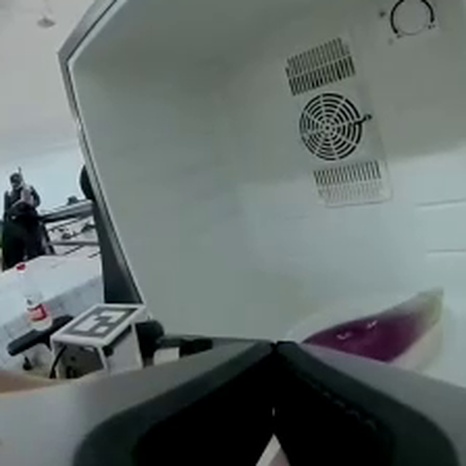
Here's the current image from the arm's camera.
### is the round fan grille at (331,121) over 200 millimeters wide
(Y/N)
N

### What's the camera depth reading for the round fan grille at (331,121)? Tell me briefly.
Roughly 385 millimeters from the viewpoint.

